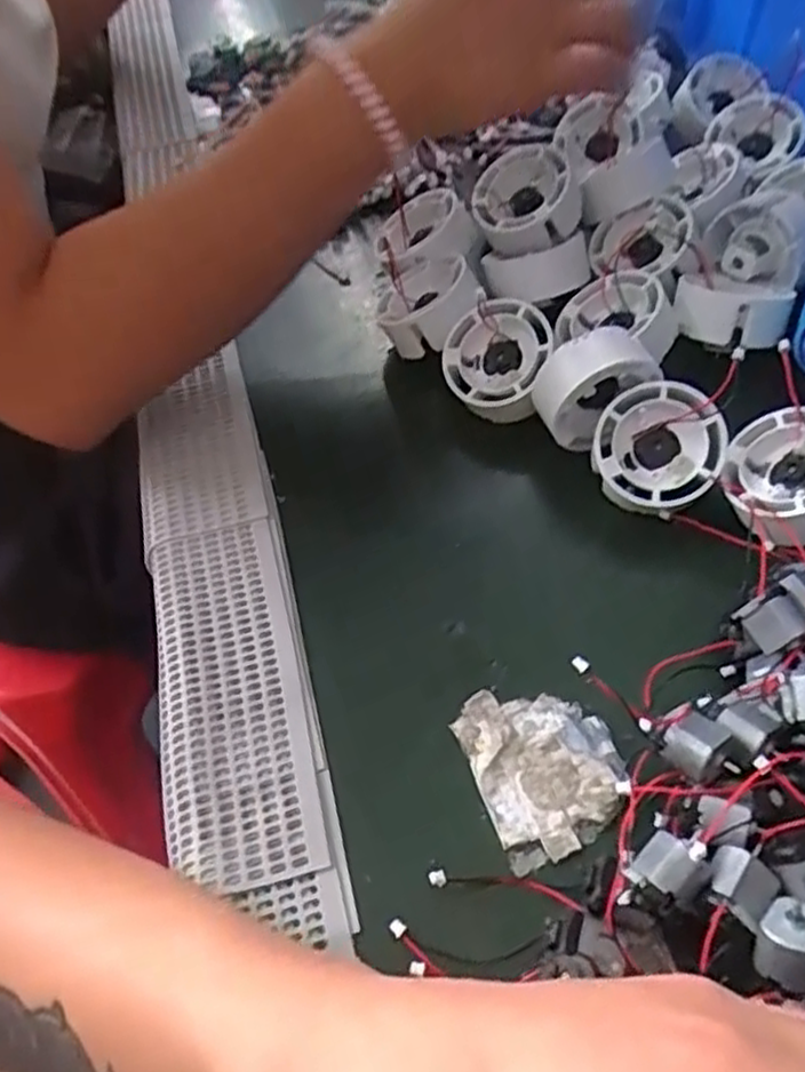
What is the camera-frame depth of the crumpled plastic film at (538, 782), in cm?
30.9
